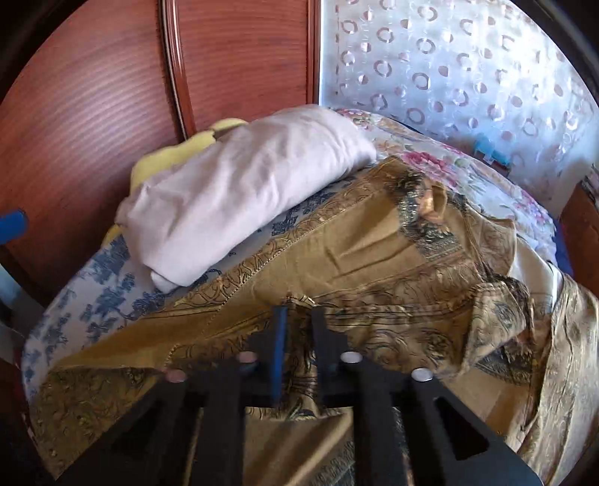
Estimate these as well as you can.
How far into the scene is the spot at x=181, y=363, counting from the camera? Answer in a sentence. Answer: From the lens, the spot at x=181, y=363 is about 0.095 m away.
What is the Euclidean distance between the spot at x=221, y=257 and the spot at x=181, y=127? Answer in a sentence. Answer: The estimated distance from the spot at x=181, y=127 to the spot at x=221, y=257 is 0.667 m.
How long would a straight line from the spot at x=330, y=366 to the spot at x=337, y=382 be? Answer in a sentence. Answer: The straight-line distance between the spot at x=330, y=366 and the spot at x=337, y=382 is 0.007 m.
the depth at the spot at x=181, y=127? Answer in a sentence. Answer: The spot at x=181, y=127 appears at a camera distance of 0.576 m.
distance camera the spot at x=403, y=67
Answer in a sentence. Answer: In this image, the depth of the spot at x=403, y=67 is roughly 1.148 m.
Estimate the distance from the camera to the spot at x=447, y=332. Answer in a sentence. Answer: The estimated depth of the spot at x=447, y=332 from the camera is 0.095 m.
